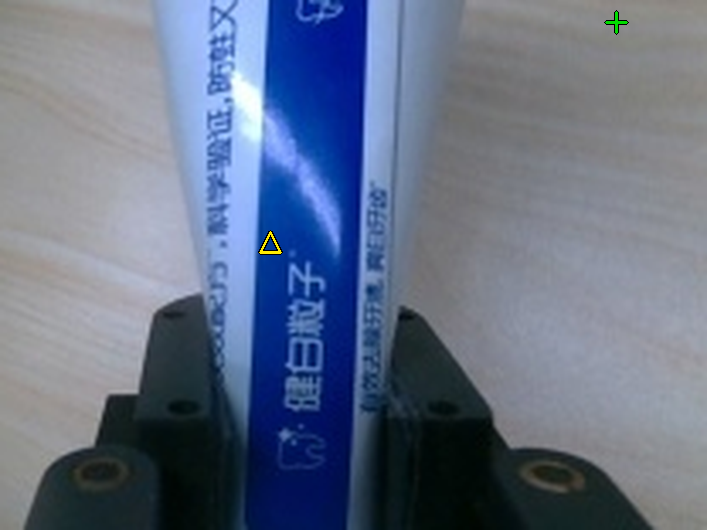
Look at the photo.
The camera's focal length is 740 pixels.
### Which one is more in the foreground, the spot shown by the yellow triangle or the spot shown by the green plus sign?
The spot shown by the yellow triangle

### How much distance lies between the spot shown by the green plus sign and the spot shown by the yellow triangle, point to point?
11.2 centimetres

